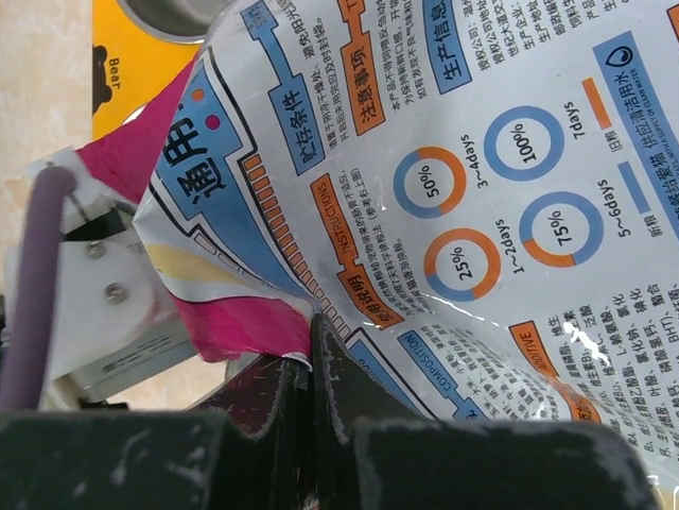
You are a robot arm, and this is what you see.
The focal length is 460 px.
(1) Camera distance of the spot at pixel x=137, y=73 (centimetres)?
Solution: 29.8
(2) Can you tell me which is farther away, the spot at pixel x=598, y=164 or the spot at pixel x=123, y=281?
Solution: spot at pixel x=598, y=164
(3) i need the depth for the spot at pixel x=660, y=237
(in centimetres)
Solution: 17.3
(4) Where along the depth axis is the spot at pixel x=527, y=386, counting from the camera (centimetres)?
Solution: 18.1
